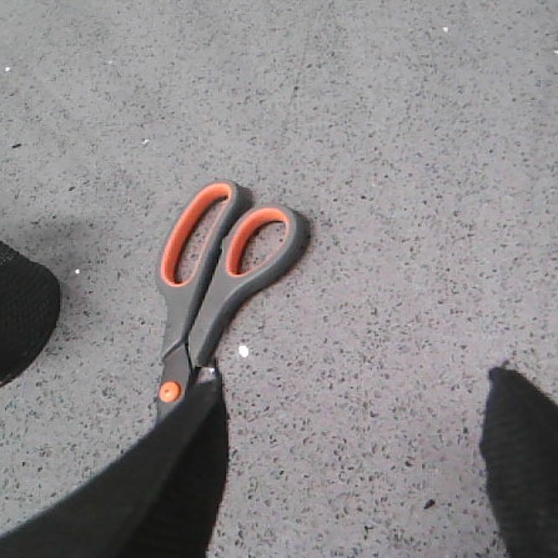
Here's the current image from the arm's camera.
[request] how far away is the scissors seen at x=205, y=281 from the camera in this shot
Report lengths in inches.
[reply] The z-distance from the camera to the scissors seen at x=205, y=281 is 12.4 inches.
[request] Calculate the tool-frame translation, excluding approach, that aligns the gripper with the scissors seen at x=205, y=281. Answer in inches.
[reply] The sideways and vertical offset from the gripper's axis to the scissors seen at x=205, y=281 is 3.0 inches left and 2.1 inches down.
